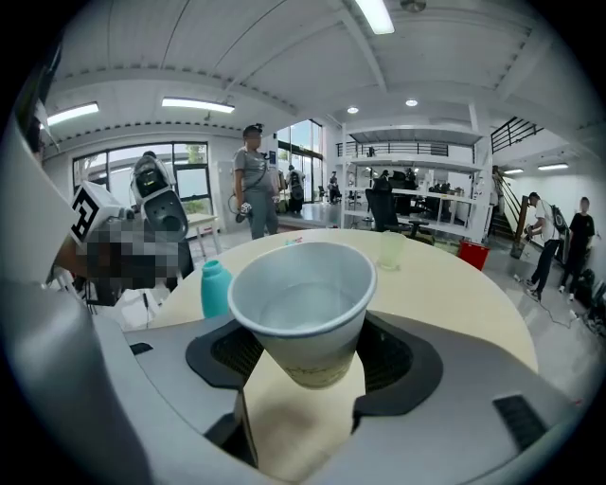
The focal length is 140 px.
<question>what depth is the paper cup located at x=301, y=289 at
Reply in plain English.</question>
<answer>Roughly 0.10 m.</answer>
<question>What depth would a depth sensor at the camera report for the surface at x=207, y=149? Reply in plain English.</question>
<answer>The camera is 2.97 m from the surface at x=207, y=149.</answer>
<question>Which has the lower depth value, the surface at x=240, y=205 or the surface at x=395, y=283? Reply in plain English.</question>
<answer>The closer one is the surface at x=395, y=283.</answer>
